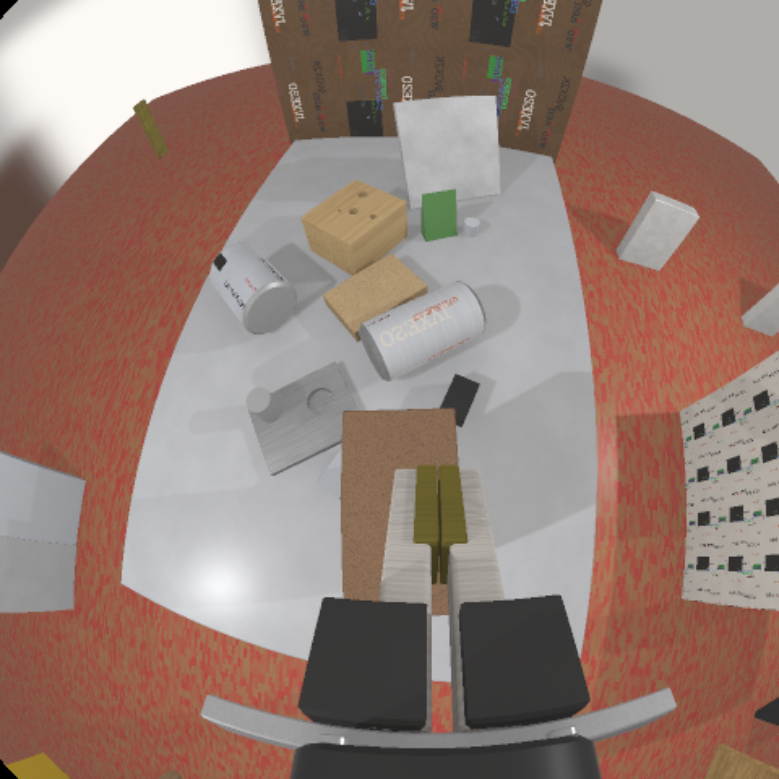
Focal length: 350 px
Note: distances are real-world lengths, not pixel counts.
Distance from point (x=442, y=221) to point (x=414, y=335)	8.4 inches
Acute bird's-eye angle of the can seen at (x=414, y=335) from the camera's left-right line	28 degrees
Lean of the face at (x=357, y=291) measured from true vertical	90 degrees
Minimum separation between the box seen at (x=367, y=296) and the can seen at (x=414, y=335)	0.4 inches
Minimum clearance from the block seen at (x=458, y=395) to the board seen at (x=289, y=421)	2.9 inches
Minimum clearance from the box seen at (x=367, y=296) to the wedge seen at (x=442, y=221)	2.4 inches
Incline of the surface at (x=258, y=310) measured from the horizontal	89 degrees
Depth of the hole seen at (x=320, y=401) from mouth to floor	0.3 inches
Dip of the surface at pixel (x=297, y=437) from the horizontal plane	0 degrees
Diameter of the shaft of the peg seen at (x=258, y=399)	1.1 inches
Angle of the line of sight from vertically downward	22 degrees
